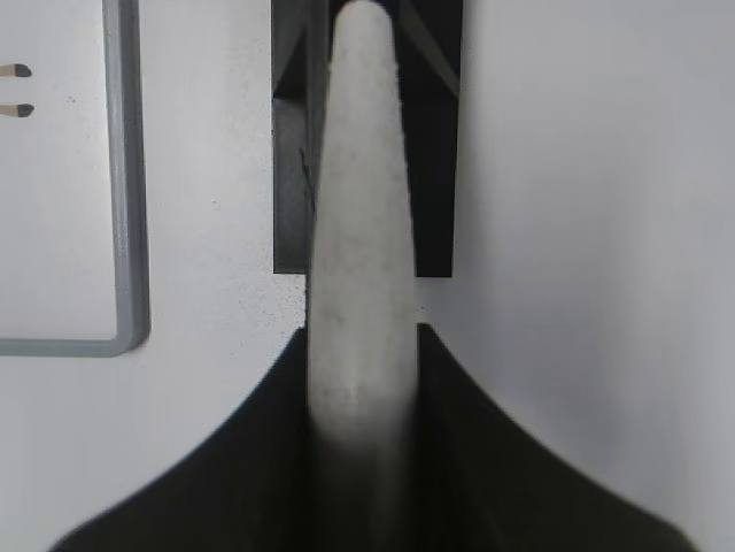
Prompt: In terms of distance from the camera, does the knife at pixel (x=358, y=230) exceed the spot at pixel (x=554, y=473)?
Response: Yes.

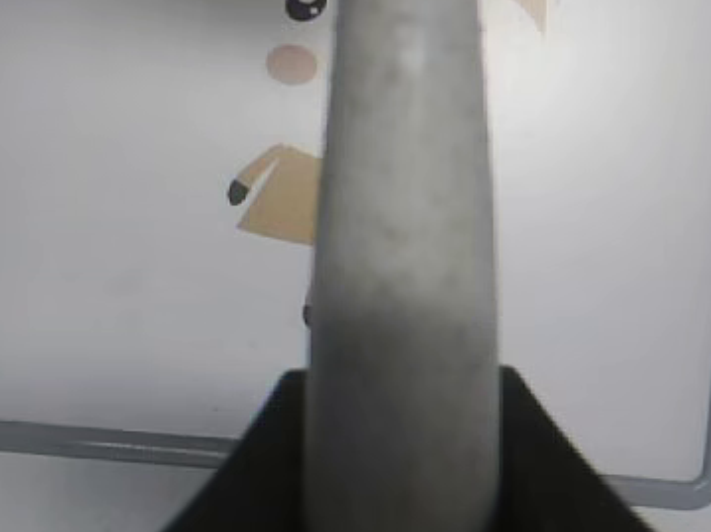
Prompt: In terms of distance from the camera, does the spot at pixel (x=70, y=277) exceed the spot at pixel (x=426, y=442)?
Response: Yes.

